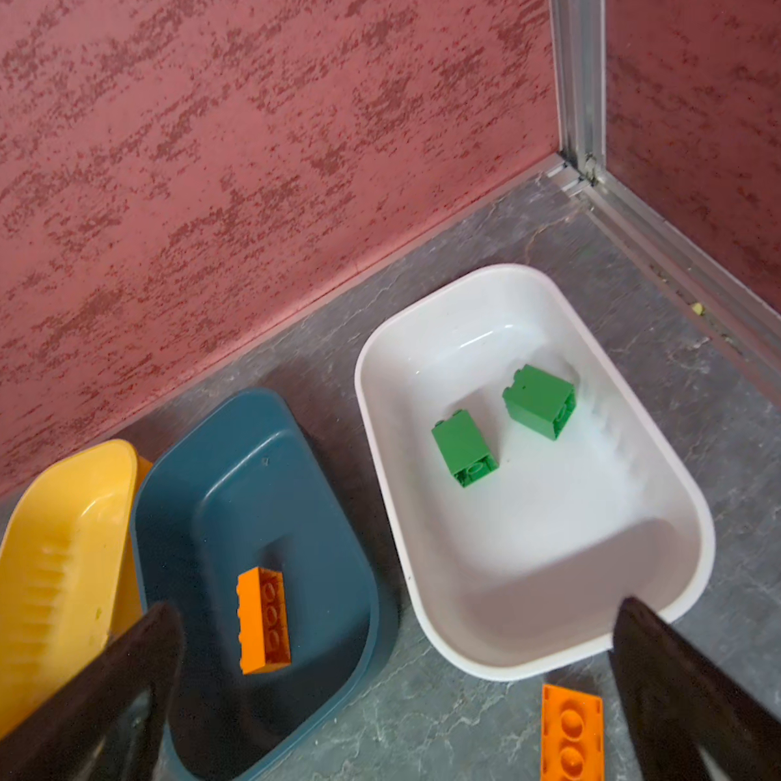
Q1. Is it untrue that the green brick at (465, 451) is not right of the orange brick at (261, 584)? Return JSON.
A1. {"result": "yes"}

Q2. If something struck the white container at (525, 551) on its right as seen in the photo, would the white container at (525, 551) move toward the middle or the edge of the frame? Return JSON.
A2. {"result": "the middle"}

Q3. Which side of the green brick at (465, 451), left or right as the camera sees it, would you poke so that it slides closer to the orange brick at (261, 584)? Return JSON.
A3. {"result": "right"}

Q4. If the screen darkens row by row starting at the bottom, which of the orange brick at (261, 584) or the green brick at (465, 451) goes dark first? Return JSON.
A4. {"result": "the orange brick"}

